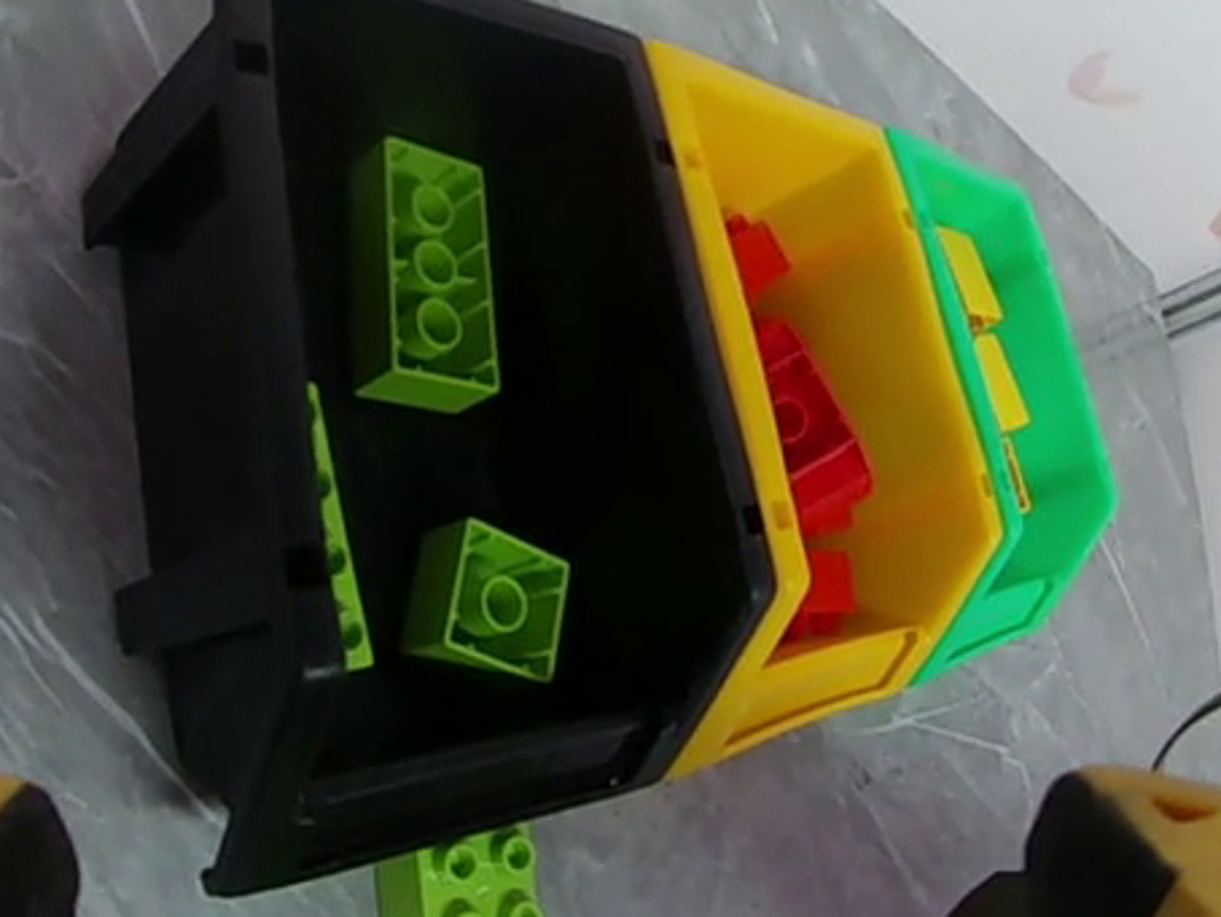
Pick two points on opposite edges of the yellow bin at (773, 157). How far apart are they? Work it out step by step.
Physical span ≈ 18.2 cm
Edge pixels: (819, 105), (839, 707)
Apparent span = √((839 - 819)² + (707 - 105)²) = 602 px
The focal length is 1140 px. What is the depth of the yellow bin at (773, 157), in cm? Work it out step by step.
Distance from the camera = focal length × physical span / apparent span = 1140 × 18.2 / 602 = 34.5 cm
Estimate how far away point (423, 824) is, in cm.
20.7
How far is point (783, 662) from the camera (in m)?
0.285
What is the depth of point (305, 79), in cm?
25.0
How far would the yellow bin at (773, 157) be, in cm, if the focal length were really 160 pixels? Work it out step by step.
Distance from the camera = focal length × physical span / apparent span = 160 × 18.2 / 602 = 4.8 cm
